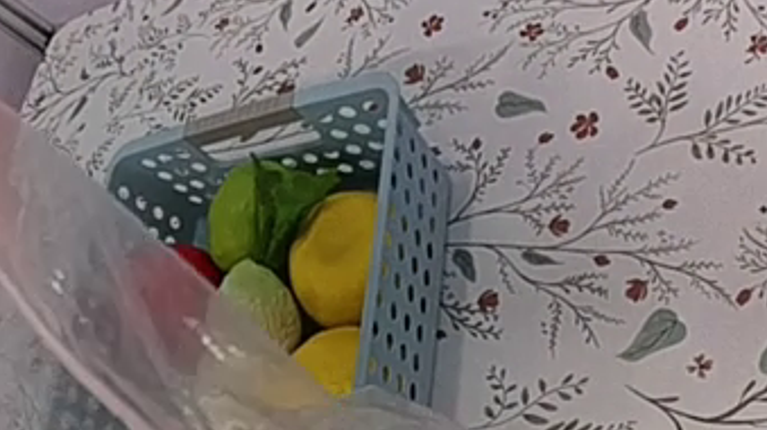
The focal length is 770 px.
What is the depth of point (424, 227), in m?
0.383
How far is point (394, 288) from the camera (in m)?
0.340
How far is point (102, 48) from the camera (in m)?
0.732
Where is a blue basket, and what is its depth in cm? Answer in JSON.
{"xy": [349, 130], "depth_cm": 40.5}
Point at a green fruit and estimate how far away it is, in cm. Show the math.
Location: (279, 306)
Edge pixels: (231, 269), (299, 329)
Size in pixels = √((299 - 231)² + (329 - 269)²) = 91 px
Actual size ≈ 4.7 cm
Distance = focal length × actual size / size in pixels = 770 × 4.7 / 91 = 39.8 cm
